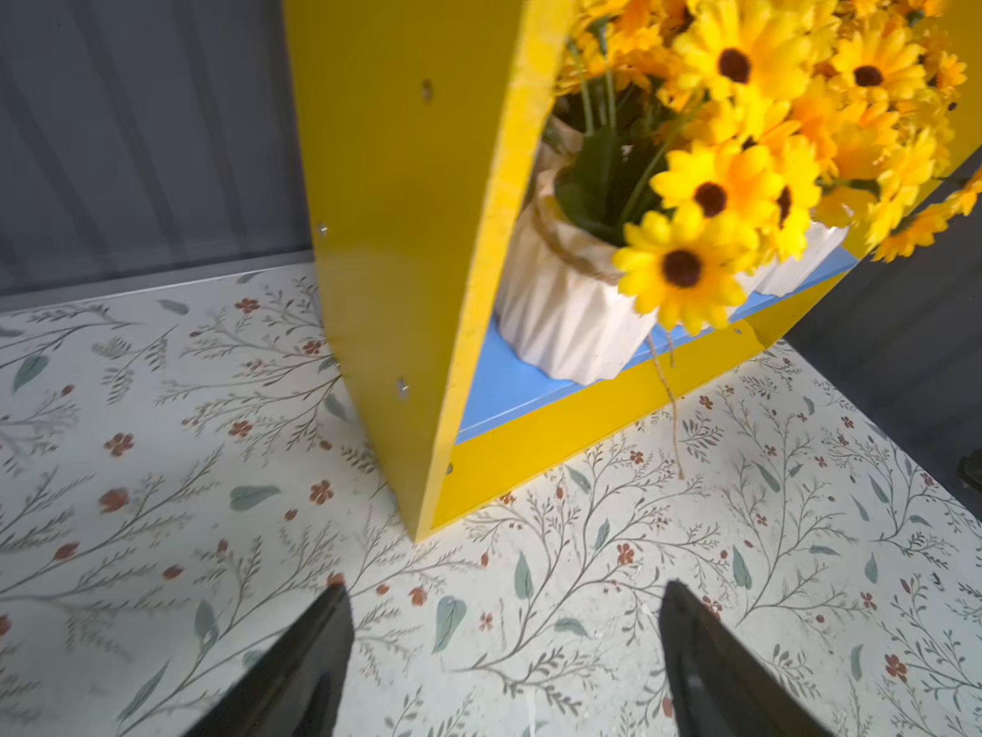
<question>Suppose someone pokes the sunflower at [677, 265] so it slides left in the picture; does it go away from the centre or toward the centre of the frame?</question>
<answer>toward the centre</answer>
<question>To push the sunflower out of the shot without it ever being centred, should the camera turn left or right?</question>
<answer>left</answer>
